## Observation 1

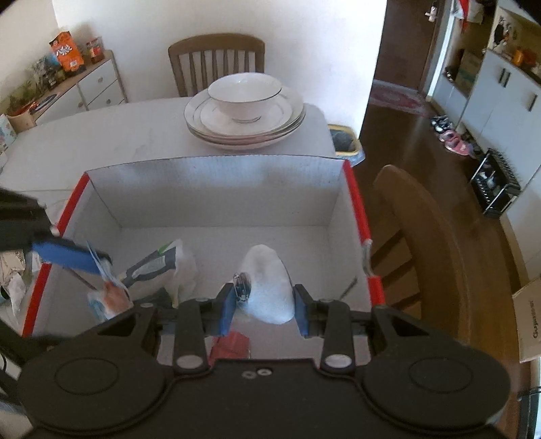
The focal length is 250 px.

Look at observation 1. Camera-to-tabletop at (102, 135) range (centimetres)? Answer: 46
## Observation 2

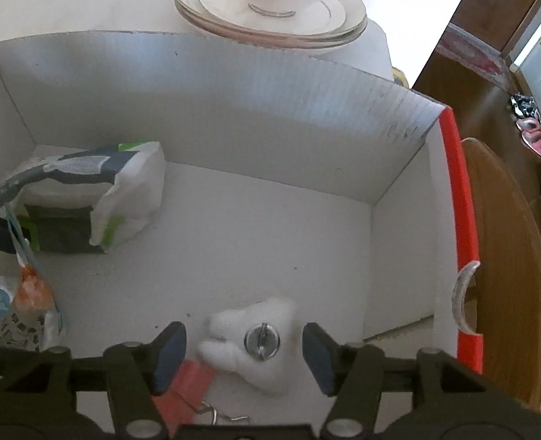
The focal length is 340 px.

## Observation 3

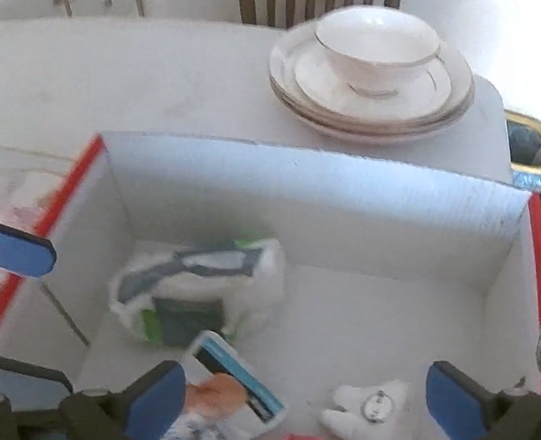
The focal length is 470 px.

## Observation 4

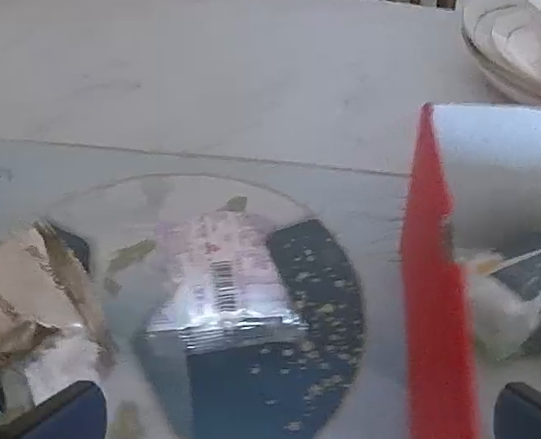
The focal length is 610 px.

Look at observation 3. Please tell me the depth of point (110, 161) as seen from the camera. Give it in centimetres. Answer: 32
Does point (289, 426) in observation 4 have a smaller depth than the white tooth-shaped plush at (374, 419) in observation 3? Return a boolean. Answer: false
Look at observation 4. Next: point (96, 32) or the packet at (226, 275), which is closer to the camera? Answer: packet at (226, 275)
